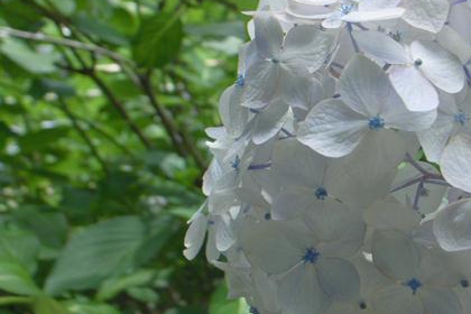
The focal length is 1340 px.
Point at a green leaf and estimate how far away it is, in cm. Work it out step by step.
Position in the image: (97, 255)
Opposite edges: (45, 288), (144, 224)
Size in pixels = √((144 − 45)² + (288 − 224)²) = 118 px
Physical size ≈ 9.8 cm
Distance from the camera = focal length × physical size ÷ size in pixels = 1340 × 9.8 ÷ 118 = 111.3 cm
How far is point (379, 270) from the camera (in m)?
0.76
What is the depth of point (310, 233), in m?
0.75
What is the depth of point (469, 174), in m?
0.74
